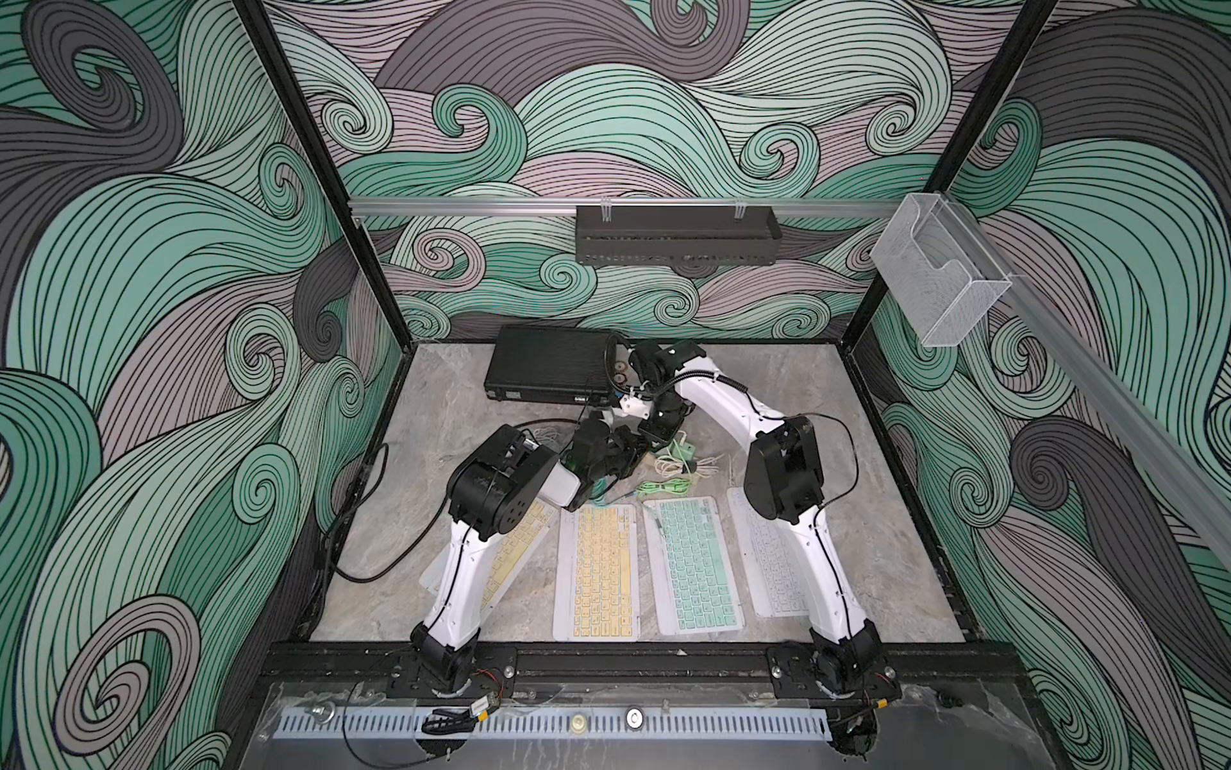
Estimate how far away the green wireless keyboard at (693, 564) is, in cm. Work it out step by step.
True size ~ 14.8 cm
Edge pixels: (654, 570), (732, 558)
Size in the image = sqrt((732 - 654)**2 + (570 - 558)**2) = 79 px
Focal length ~ 470 px
Distance = focal length * true size / size in the image = 470 * 14.8 / 79 = 88.1 cm
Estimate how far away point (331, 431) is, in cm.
96.1
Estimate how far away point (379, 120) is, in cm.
86.0
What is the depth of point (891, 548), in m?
0.89
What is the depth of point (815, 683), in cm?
72.9
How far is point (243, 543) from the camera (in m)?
0.73
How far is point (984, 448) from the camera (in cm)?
84.2
